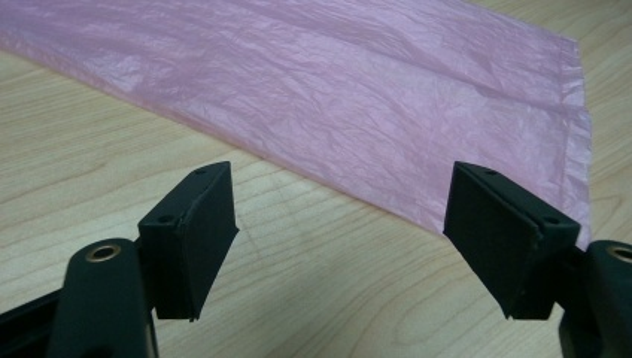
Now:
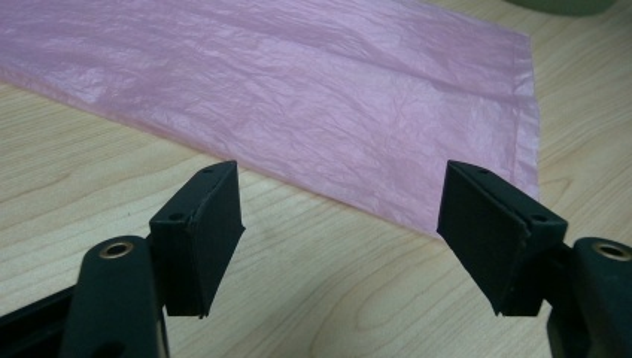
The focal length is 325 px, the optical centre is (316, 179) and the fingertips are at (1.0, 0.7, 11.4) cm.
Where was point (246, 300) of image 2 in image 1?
[282, 306]
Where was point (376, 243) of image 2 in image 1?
[417, 254]
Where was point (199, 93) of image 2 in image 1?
[237, 86]
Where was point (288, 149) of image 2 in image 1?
[326, 150]
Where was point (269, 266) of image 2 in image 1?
[305, 271]
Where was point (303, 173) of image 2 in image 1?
[342, 176]
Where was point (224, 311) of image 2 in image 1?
[259, 315]
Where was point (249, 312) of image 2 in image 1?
[285, 319]
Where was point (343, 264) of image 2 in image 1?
[382, 274]
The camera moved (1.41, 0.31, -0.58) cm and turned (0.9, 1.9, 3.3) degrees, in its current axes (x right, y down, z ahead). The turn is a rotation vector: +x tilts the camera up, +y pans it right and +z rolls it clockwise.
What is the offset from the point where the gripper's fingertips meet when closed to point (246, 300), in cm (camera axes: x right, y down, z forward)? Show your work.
Match in image 1: (282, 306)
Lens distortion: small
Corrected for the turn = (282, 306) rotated by (-0.9, -1.9, -3.3) degrees = (278, 314)
Shift in x = 278 - 246 = 32 px
Pixels from centre = 278 - 316 = -38 px
Depth = (focal length * move right - pixels from centre * move ahead) / shift = (325 * 1.41 - (-38) * (-0.58)) / 32 = (458.25 - 22.04) / 32 = 436.21 / 32 = 13.6 cm
Right of the camera = (x - centre x) * depth / focal length = (246 - 316) * 13.6 / 325 = -2.9 cm
Down from the camera = (y - centre y) * depth / focal length = (300 - 179) * 13.6 / 325 = 5.1 cm
From the fingertips = (right, down, depth) - fingertips = (-2.9, 5.1, 13.6) - (1.0, 0.7, 11.4) = (-3.9, 4.4, 2.2) cm
Between the fingers? no
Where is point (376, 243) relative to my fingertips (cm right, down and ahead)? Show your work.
Match in image 1: (417, 254)
Lens distortion: small
Corrected for the turn = (417, 254) rotated by (-0.9, -1.9, -3.3) degrees = (410, 253)
Shift in x = 410 - 376 = 34 px
Pixels from centre = 410 - 316 = 94 px
Depth = (focal length * move right - pixels from centre * move ahead) / shift = (325 * 1.41 - 94 * (-0.58)) / 34 = (458.25 - (-54.52)) / 34 = 512.77 / 34 = 15.1 cm
Right of the camera = (x - centre x) * depth / focal length = (376 - 316) * 15.1 / 325 = 2.8 cm
Down from the camera = (y - centre y) * depth / focal length = (243 - 179) * 15.1 / 325 = 3.0 cm
From the fingertips = (right, down, depth) - fingertips = (2.8, 3.0, 15.1) - (1.0, 0.7, 11.4) = (1.8, 2.3, 3.7) cm
Between the fingers? no
